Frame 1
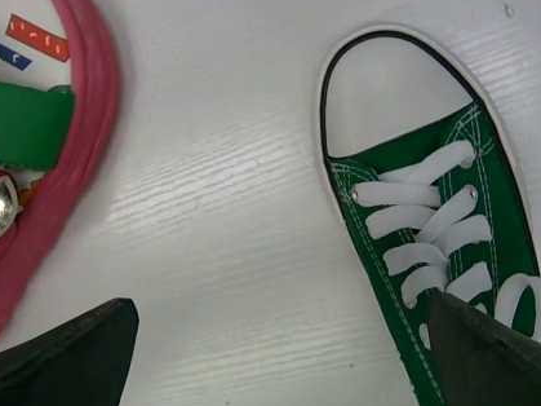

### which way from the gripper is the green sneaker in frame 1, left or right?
Right

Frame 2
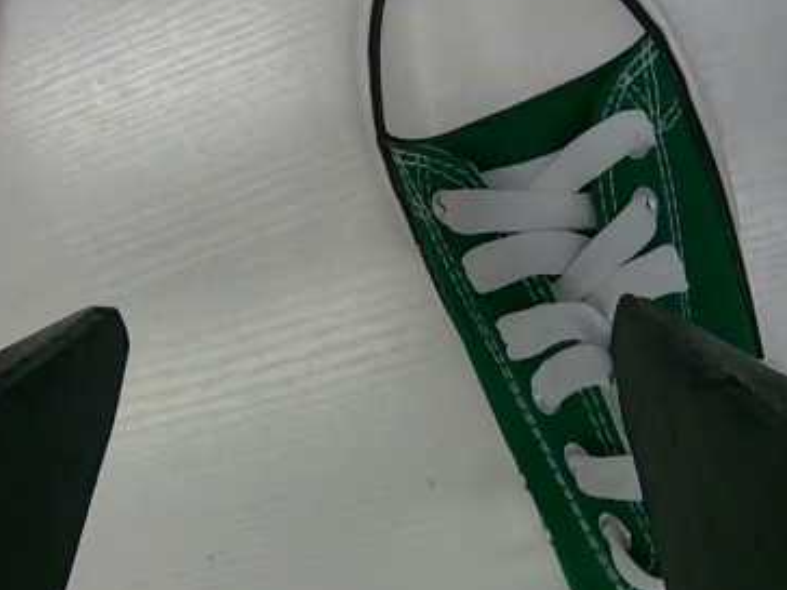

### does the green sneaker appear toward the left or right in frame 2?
Right

